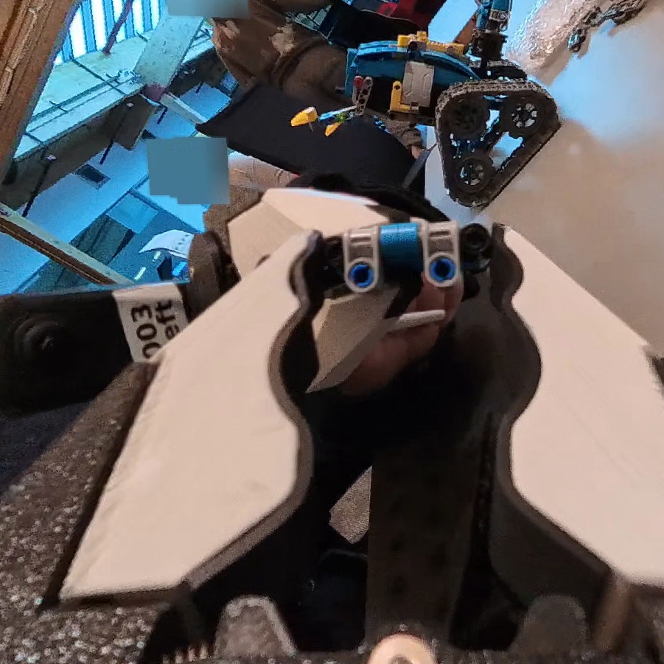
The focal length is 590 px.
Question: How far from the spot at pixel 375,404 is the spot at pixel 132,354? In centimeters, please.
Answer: The distance is about 16.8 centimetres.

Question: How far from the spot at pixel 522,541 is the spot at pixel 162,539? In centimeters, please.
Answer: The distance is about 4.1 centimetres.

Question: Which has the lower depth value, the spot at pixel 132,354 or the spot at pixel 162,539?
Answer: The spot at pixel 162,539 is nearer the lens.

